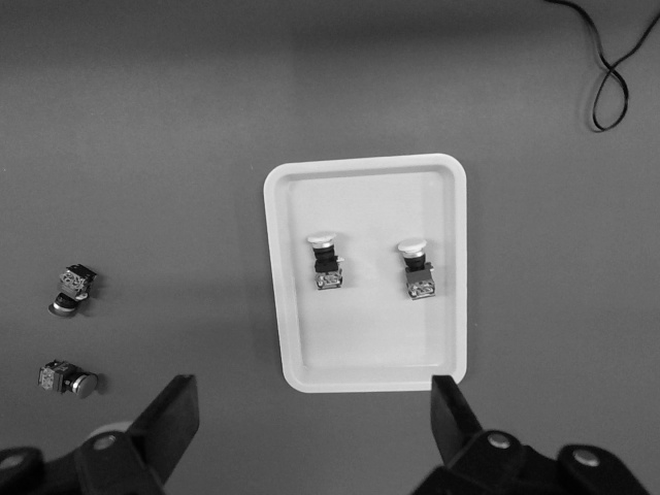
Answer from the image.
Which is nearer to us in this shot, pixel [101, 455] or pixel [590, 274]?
Pixel [101, 455] is closer.

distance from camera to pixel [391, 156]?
Estimated at 54.1 centimetres.

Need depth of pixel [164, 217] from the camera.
Pixel [164, 217] sits about 58.7 centimetres away.

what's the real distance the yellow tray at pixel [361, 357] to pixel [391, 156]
About 29.9 centimetres, straight-line.

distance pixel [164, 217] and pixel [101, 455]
roughly 53.1 centimetres

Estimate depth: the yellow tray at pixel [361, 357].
It's about 60.4 centimetres away.

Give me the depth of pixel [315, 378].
Looks like 59.9 centimetres.

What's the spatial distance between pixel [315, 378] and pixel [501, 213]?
35.9 centimetres or so.

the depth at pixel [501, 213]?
54.4 centimetres from the camera.

